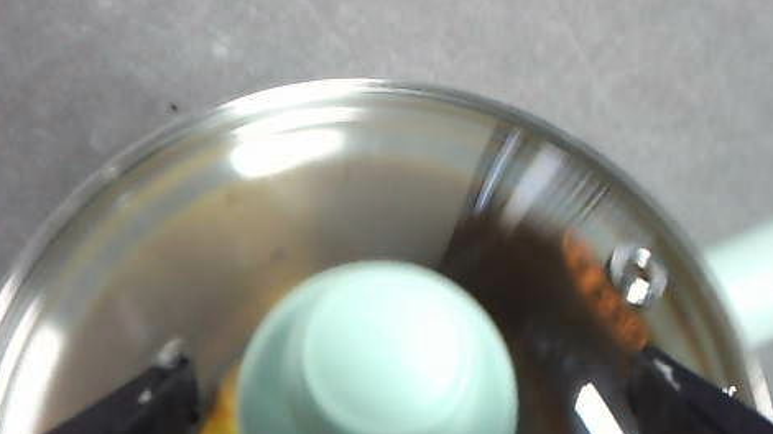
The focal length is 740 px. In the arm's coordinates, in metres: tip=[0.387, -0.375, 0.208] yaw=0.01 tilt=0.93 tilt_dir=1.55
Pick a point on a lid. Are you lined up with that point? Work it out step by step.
Lid: pixel (278, 186)
Spot straight below the gripper: (419, 374)
Gap right in the picture ≈ -0.030 m
Gap up in the picture ≈ 0.052 m
Picture right, in the arm's axes = (cos(yaw), sin(yaw)) = (cos(0.01), sin(0.01)) = (1.000, 0.010)
Picture up, in the arm's axes = (-sin(yaw), cos(yaw)) = (-0.010, 1.000)
Move = gap right · picture right + gap up · picture up = -0.030 · (1.000, 0.010) + 0.052 · (-0.010, 1.000) = (-0.031, 0.052) m
Goal = tip + move = (0.387, -0.375) + (-0.031, 0.052) = (0.356, -0.323) m
Length of the move = √((-0.031)² + 0.052²) = 0.061 m
Lined up (within 0.02 m)? 0.061 ≥ 0.02, so no
